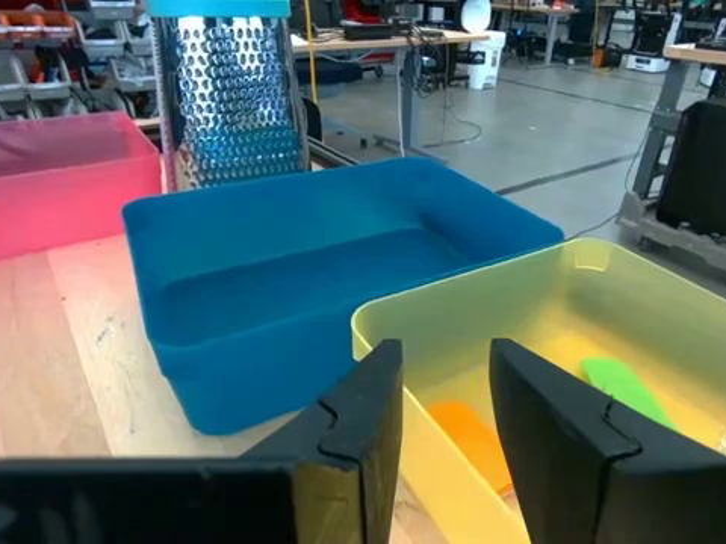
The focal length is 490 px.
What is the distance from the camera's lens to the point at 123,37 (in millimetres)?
1854

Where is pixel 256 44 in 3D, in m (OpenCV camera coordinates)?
(-0.089, -0.191, 0.418)

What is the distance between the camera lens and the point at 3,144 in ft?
1.706

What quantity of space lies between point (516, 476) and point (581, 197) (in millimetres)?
2876

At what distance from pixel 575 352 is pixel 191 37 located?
378 millimetres

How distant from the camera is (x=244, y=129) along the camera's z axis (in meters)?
0.443

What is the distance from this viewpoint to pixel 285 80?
0.441m

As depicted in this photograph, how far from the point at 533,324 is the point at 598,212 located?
97.30 inches

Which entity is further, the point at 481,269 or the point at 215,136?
the point at 215,136

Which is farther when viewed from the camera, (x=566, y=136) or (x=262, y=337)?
(x=566, y=136)

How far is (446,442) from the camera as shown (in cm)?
18.1

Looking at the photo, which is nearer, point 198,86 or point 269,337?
point 269,337

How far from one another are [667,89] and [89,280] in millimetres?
2578

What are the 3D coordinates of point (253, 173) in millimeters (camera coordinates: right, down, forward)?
(-100, -91, 458)

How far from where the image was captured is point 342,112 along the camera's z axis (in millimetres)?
3623

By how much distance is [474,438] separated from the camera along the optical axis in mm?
250

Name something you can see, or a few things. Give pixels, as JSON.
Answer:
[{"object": "orange spatula", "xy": [463, 440]}]

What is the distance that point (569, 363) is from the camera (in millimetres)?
300
